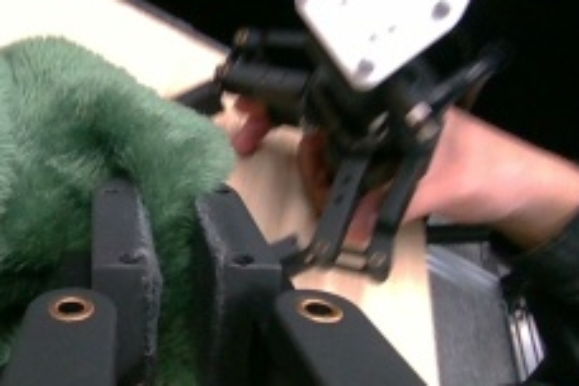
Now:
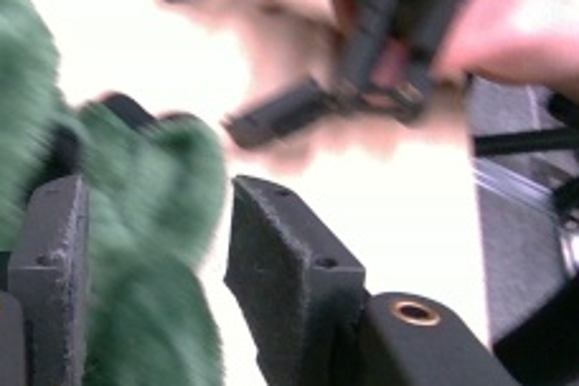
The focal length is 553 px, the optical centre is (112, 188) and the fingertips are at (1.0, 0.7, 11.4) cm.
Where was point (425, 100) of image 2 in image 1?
[390, 260]
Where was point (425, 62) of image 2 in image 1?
[390, 231]
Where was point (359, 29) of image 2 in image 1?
[335, 198]
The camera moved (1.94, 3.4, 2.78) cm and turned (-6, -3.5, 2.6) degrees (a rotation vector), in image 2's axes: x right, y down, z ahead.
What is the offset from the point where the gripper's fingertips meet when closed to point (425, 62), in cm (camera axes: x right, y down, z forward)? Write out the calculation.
Same point in image 1: (390, 231)
Lens distortion: small
Without the rotation = (390, 231) rotated by (6, 3.5, -2.6) degrees = (434, 160)
Parallax in y = 160 − 62 = 98 px
Pixels from centre = 160 − 188 = -28 px
Depth = (focal length × move down − pixels from centre × move ahead) / parallax = (553 × 3.4 − (-28) × 2.78) / 98 = (1880.2 − (-77.84)) / 98 = 1958.04 / 98 = 20.0 cm
Right of the camera = (x − centre x) × depth / focal length = (425 − 112) × 20.0 / 553 = 11.3 cm
Down from the camera = (y − centre y) × depth / focal length = (62 − 188) × 20.0 / 553 = -4.6 cm
From the fingertips = (right, down, depth) − fingertips = (11.3, -4.6, 20.0) − (1.0, 0.7, 11.4) = (10.3, -5.3, 8.6) cm
Is that point where the fingertips would close? no
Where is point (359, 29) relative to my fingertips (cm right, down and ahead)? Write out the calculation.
Same point in image 1: (335, 198)
Lens distortion: small
Without the rotation = (335, 198) rotated by (6, 3.5, -2.6) degrees = (375, 128)
Parallax in y = 128 − 29 = 99 px
Pixels from centre = 128 − 188 = -60 px
Depth = (focal length × move down − pixels from centre × move ahead) / parallax = (553 × 3.4 − (-60) × 2.78) / 99 = (1880.2 − (-166.8)) / 99 = 2047 / 99 = 20.7 cm
Right of the camera = (x − centre x) × depth / focal length = (359 − 112) × 20.7 / 553 = 9.2 cm
Down from the camera = (y − centre y) × depth / focal length = (29 − 188) × 20.7 / 553 = -6.0 cm
From the fingertips = (right, down, depth) − fingertips = (9.2, -6.0, 20.7) − (1.0, 0.7, 11.4) = (8.2, -6.7, 9.3) cm
Is that point where the fingertips would close? no
